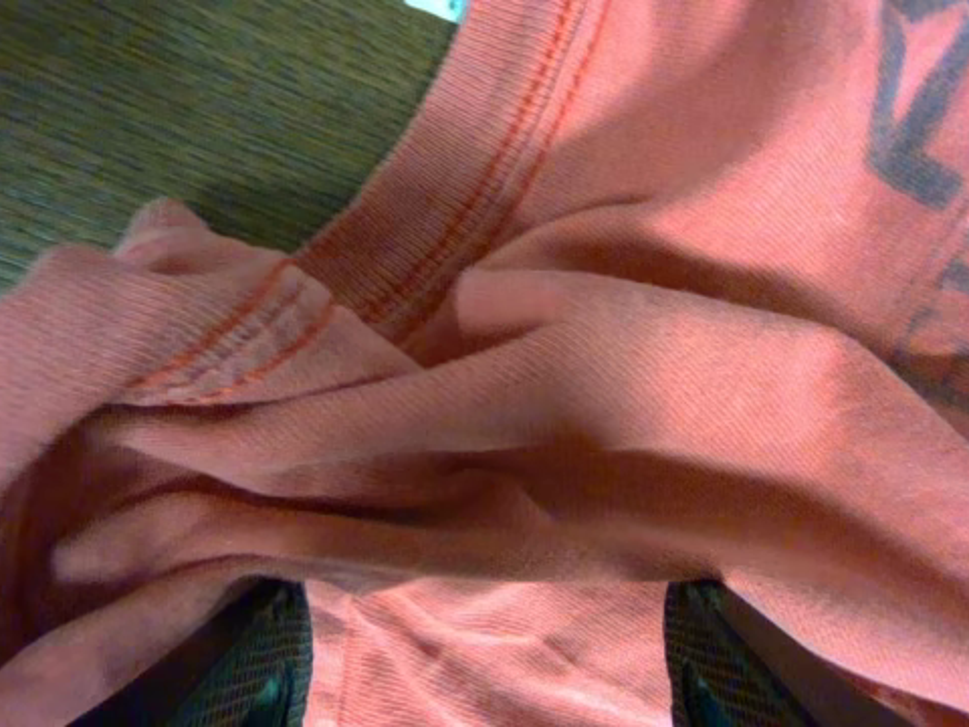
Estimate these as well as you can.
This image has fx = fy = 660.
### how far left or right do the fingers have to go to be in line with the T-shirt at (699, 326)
right: 3.5 cm

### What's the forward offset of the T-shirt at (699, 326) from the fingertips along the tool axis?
2.9 cm

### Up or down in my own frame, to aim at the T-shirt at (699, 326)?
up

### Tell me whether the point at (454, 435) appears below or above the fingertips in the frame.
above

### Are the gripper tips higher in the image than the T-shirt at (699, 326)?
no

